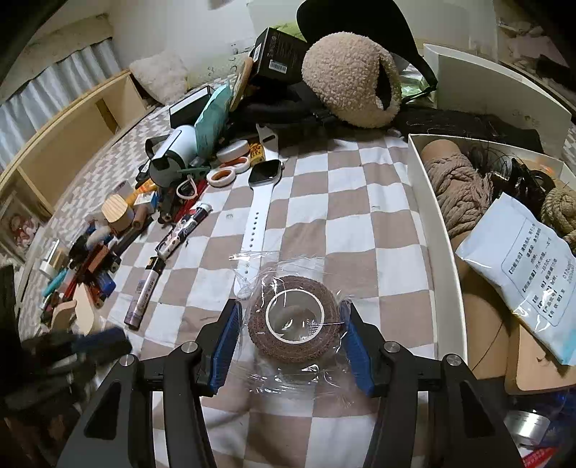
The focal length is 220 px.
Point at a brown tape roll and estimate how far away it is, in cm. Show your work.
Location: (266, 340)
Opposite edges: (252, 311), (340, 329)
Size in pixels = sqrt((340 - 252)^2 + (329 - 311)^2) = 90 px
Actual size ≈ 4.5 cm
Depth = focal length * actual size / size in pixels = 220 * 4.5 / 90 = 11.0 cm
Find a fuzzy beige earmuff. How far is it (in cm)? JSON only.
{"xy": [341, 67], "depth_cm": 19.8}
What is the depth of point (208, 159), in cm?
31.5
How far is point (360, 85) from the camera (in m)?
0.202
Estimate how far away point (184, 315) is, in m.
0.165
